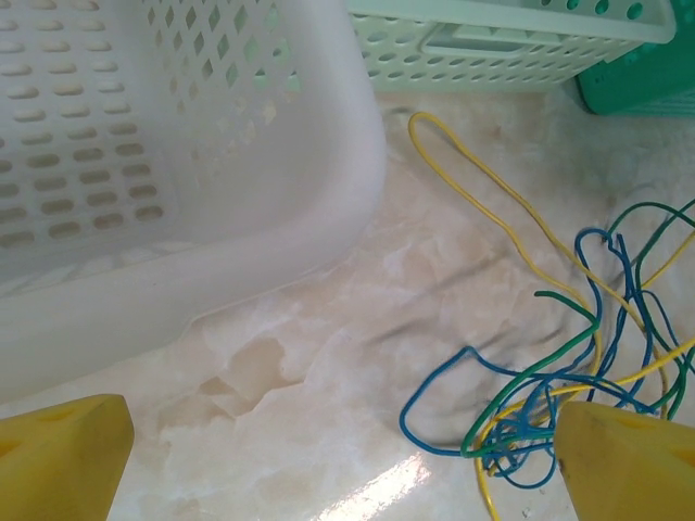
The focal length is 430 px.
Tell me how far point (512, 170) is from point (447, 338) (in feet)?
0.410

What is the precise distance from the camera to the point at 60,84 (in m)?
0.174

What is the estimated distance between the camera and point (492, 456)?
230mm

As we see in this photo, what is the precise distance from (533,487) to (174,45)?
0.287 metres

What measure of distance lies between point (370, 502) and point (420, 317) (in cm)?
9.4

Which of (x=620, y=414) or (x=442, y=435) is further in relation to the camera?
(x=442, y=435)

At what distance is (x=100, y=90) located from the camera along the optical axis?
182 mm

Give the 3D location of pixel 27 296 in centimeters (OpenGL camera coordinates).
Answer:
(-5.4, -0.6, -7.4)

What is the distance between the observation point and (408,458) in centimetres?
21.3

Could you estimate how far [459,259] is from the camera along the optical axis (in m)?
0.250

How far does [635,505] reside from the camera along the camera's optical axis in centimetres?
7.1

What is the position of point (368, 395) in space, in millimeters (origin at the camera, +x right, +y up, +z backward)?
(14, -65, -211)

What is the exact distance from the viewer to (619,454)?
0.075m

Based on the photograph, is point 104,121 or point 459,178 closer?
point 104,121

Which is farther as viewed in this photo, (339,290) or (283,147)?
(339,290)

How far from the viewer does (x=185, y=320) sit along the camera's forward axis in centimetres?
8.5
